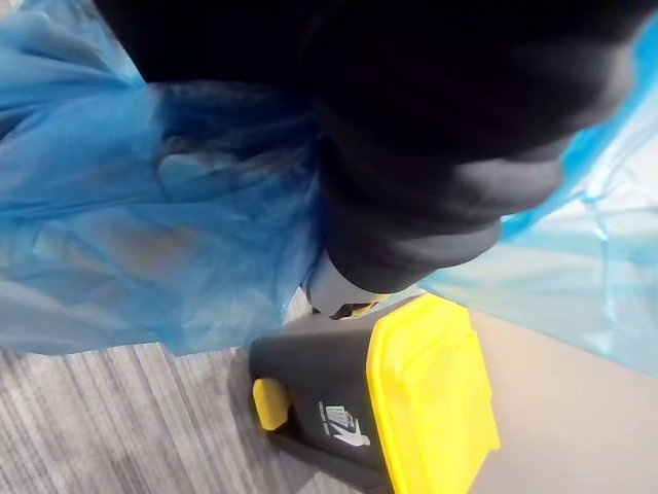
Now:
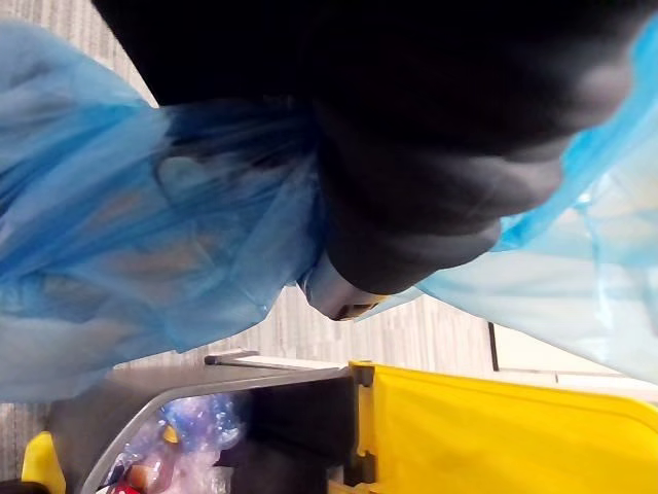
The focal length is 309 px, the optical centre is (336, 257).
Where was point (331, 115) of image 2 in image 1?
on the gripper
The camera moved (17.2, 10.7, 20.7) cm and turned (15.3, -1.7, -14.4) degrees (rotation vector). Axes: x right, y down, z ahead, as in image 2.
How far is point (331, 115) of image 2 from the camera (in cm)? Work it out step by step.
Match in image 1: it moves with the camera, so can't triangulate
Depth ≈ 6.7 cm
